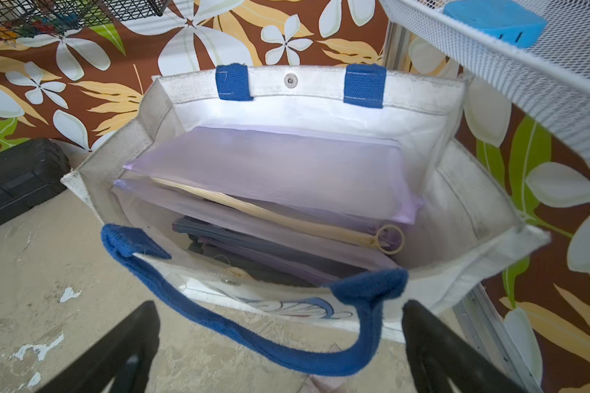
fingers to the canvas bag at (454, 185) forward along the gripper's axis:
8cm
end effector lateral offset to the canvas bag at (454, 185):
Right 12cm
